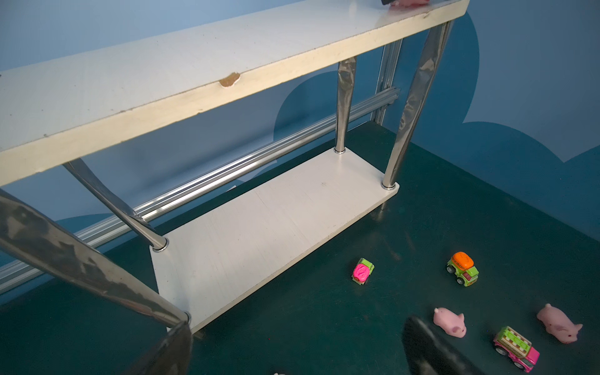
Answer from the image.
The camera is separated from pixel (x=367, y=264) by 39.2 cm.
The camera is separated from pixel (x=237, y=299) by 33.5 cm.
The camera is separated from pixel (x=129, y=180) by 43.6 cm.
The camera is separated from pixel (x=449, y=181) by 54.8 cm.
